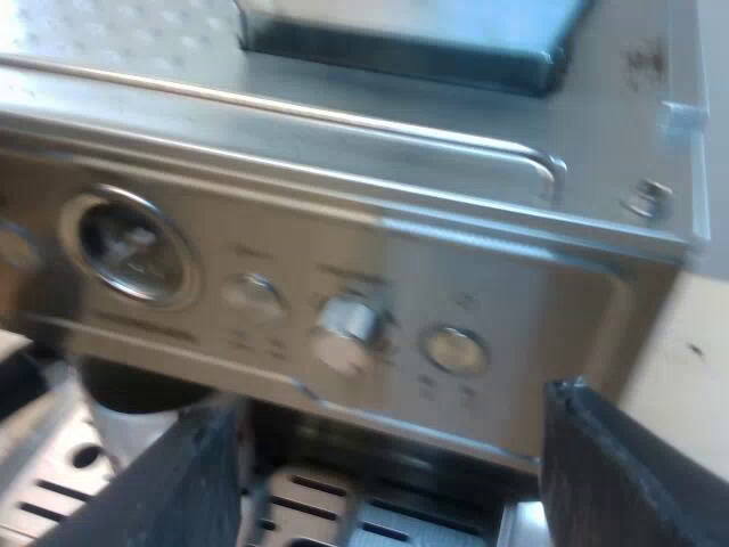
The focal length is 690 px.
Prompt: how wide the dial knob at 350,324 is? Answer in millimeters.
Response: 19 millimetres

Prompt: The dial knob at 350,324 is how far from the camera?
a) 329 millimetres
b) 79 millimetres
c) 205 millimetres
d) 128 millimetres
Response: c)

